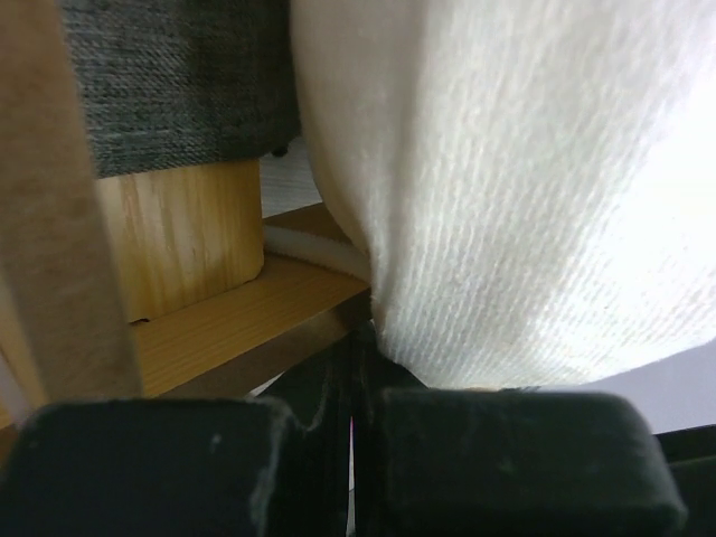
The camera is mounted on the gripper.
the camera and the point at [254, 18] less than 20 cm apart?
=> yes
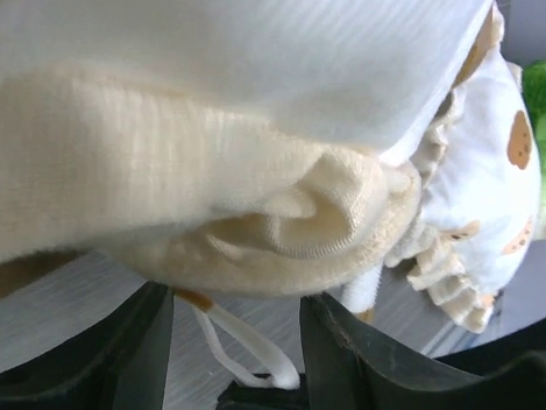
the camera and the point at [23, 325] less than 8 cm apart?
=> no
